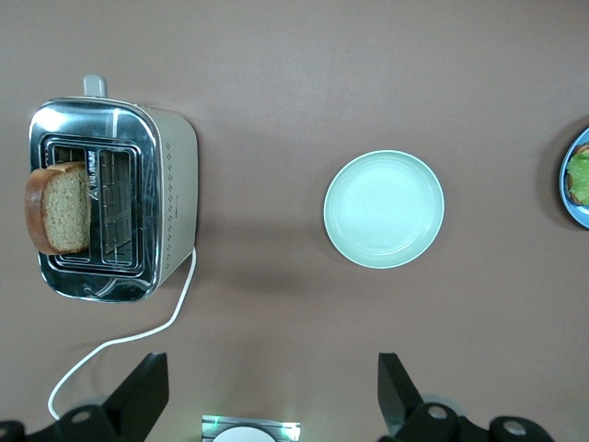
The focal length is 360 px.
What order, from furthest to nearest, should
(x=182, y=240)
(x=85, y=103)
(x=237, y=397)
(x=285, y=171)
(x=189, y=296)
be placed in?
(x=237, y=397) → (x=189, y=296) → (x=285, y=171) → (x=182, y=240) → (x=85, y=103)

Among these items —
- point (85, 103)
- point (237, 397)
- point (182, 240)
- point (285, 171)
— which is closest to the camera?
point (85, 103)

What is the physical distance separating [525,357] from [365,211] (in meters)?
0.427

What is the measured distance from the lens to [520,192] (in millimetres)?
603

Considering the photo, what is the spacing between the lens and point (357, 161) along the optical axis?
58.2cm

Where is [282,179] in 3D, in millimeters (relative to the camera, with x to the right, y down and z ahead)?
(-26, -77, 599)

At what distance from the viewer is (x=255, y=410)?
702mm

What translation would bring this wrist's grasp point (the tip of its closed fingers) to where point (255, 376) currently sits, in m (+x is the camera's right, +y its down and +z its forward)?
(-0.070, 0.229, 0.520)

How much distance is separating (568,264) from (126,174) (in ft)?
2.417

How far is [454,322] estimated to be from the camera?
658mm

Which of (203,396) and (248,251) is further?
(203,396)

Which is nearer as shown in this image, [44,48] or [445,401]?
[44,48]

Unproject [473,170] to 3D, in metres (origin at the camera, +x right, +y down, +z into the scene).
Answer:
(0.296, -0.091, 0.595)

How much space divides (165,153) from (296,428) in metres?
0.590

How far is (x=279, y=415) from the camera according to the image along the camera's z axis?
2.312 feet

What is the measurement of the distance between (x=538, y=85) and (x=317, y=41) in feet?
1.182

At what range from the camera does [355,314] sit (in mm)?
655

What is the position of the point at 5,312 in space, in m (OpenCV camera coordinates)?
(-0.541, 0.162, 0.655)

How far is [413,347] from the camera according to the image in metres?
0.670

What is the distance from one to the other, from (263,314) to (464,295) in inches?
14.46

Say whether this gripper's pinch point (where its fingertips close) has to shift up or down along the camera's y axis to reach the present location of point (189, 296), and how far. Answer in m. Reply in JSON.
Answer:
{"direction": "down", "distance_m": 0.068}

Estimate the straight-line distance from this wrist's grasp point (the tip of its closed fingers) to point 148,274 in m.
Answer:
0.334

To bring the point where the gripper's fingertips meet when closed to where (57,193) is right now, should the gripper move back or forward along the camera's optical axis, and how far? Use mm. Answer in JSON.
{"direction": "forward", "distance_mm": 232}

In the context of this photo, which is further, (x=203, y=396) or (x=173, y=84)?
(x=203, y=396)

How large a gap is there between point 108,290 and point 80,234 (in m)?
0.078

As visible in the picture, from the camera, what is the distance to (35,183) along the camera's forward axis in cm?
37.7

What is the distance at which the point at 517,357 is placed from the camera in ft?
2.213
